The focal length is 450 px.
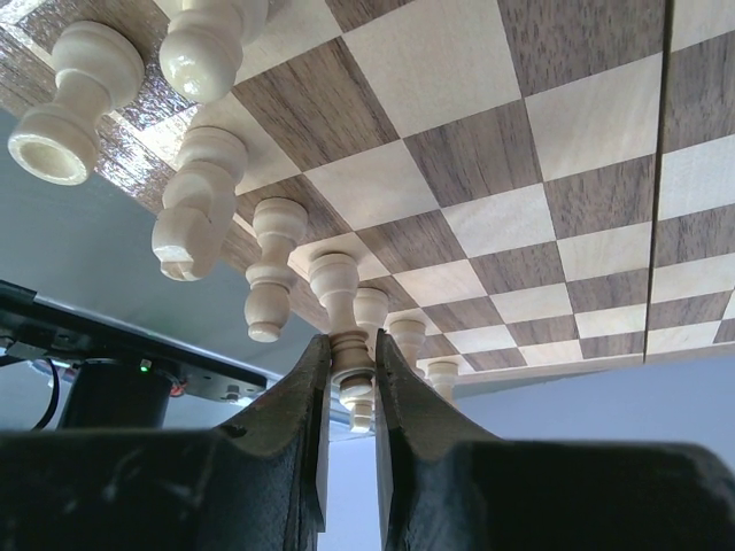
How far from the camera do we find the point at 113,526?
0.098 ft

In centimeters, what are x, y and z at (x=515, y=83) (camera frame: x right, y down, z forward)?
(3.2, -4.3, 9.8)

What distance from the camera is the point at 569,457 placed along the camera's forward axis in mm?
33

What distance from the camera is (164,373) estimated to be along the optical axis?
313 millimetres

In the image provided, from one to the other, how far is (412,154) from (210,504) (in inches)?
3.94

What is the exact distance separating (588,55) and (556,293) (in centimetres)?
10.7

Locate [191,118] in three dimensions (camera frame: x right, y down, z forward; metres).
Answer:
(-0.043, -0.039, 0.110)

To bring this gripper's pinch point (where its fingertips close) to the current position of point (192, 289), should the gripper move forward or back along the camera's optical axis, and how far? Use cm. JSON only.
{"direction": "forward", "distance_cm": 9.5}

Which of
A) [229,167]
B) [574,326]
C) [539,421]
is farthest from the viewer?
[539,421]

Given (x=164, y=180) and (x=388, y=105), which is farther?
(x=164, y=180)

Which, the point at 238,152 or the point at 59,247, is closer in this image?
the point at 238,152

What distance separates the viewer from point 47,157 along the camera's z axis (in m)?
0.083

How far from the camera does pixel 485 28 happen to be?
87 millimetres

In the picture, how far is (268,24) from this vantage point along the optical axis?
3.47 inches

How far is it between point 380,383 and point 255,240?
7.9 cm

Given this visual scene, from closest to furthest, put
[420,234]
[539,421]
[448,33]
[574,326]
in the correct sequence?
[448,33], [420,234], [574,326], [539,421]

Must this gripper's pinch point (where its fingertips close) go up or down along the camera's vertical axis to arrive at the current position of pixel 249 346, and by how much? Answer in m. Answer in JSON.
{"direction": "down", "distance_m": 0.027}

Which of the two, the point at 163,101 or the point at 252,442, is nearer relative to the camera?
the point at 252,442

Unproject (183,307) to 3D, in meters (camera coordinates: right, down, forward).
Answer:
(-0.108, 0.016, 0.263)

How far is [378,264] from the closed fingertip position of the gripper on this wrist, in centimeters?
3.2

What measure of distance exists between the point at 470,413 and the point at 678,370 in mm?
180

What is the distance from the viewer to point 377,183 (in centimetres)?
12.8

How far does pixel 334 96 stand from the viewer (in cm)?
10.3

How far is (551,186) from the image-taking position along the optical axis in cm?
12.6

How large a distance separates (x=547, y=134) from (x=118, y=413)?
0.288 meters

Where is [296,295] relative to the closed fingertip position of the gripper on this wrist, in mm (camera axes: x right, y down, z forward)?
(-26, -13, 44)

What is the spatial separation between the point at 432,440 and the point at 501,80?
7.6cm
